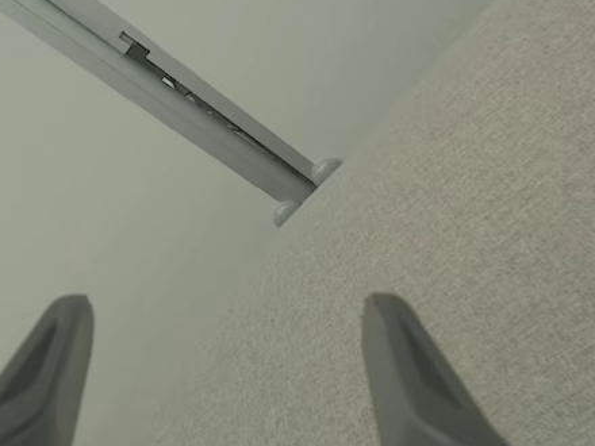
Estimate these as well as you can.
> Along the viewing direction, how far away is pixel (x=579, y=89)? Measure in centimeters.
27.4 cm
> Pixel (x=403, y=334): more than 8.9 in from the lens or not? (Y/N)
N
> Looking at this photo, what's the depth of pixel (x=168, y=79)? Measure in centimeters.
73.3 cm
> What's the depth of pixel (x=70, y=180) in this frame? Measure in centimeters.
76.4 cm
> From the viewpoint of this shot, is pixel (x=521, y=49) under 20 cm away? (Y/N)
N
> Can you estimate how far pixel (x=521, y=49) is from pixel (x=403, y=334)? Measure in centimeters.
26.9 cm
